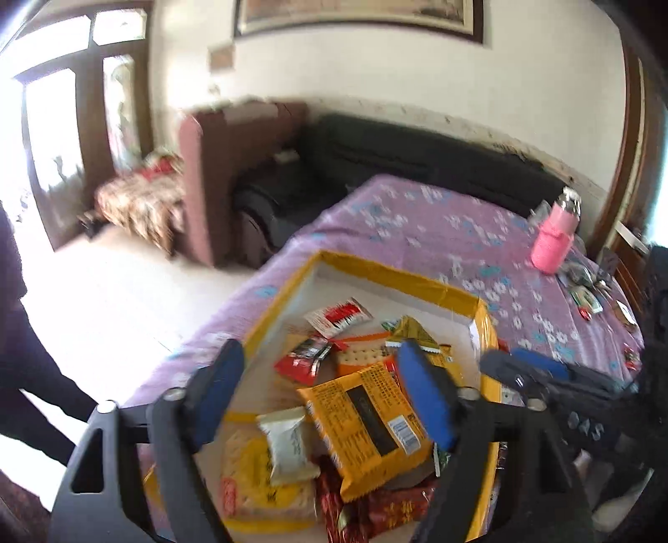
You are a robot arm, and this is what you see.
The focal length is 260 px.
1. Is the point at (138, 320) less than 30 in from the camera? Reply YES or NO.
NO
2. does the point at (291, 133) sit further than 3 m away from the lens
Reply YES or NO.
NO
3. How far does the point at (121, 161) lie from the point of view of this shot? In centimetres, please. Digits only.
202.6
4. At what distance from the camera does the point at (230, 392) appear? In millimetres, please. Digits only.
88
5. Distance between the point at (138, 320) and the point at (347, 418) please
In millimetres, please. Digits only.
1388
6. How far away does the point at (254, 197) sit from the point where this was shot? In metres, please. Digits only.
1.233
